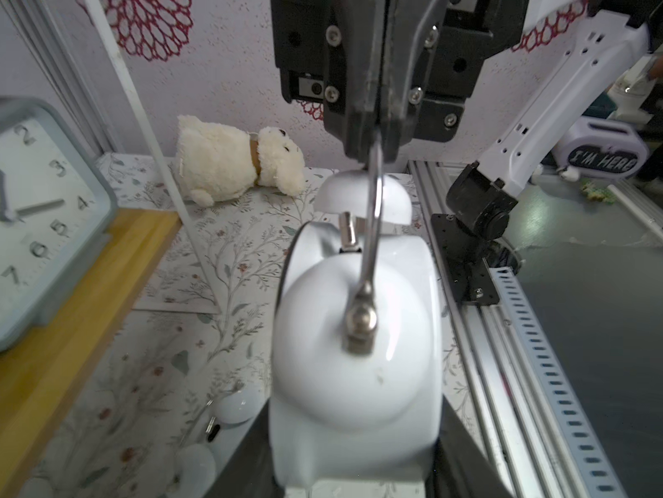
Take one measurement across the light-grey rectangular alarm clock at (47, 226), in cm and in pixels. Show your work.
Real size ~ 14.7 cm
Edge pixels: (47, 104), (47, 322)
Size in pixels = 322 - 104 = 218 px
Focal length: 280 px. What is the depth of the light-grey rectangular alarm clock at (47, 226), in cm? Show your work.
Distance = focal length * real size / size in pixels = 280 * 14.7 / 218 = 18.9 cm
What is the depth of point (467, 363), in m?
0.370
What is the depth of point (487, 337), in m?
0.398
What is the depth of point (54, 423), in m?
0.154
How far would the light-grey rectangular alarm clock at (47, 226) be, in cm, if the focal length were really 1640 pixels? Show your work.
Distance = focal length * real size / size in pixels = 1640 * 14.7 / 218 = 110.6 cm
